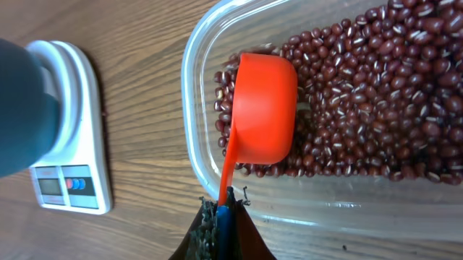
1. Where's the scoop at 265,86 relative to you, gripper frame, all three ways?
Right 1.8 centimeters / up 4.2 centimeters / forward 4.4 centimeters.
2. Find: distance between gripper tips and the white scale at 69,172.
28.2 centimeters.
